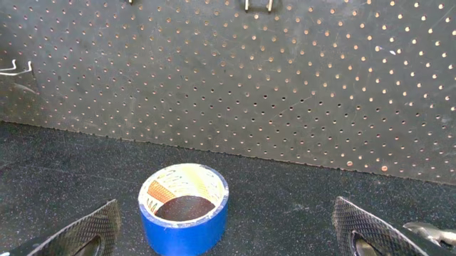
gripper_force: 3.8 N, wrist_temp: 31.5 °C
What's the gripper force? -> 3.8 N
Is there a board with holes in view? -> Yes, a dark perforated board stands at the back.
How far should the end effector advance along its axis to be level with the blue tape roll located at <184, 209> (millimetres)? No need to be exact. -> 126
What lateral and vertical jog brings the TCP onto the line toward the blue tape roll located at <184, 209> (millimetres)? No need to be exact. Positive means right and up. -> (-53, -141)
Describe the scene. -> A roll of tape sits on a dark, speckled work surface. Behind it is a dark pegboard with rows of small holes and a few metal hooks. Two textured gripper fingers show at the bottom edge, and a shiny metal object is partly visible at the lower right.
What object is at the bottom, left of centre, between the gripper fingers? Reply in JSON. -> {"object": "roll of blue tape"}
